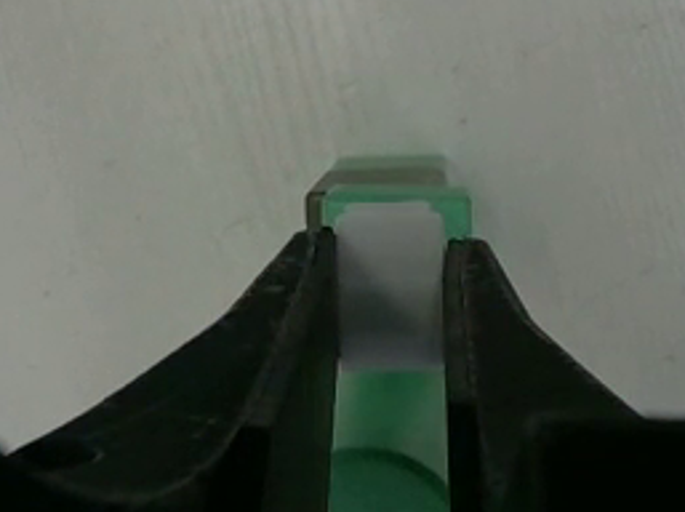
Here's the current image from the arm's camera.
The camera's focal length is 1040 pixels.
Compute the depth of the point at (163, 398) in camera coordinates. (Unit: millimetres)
93 mm, roughly.
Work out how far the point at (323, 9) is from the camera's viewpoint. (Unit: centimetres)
Depth: 27 cm.
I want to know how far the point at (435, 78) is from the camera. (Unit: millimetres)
The depth is 266 mm.
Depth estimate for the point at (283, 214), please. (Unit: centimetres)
Around 28 cm.
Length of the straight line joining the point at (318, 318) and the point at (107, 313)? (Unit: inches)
Best guess: 7 in.
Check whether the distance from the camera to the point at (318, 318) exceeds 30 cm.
no
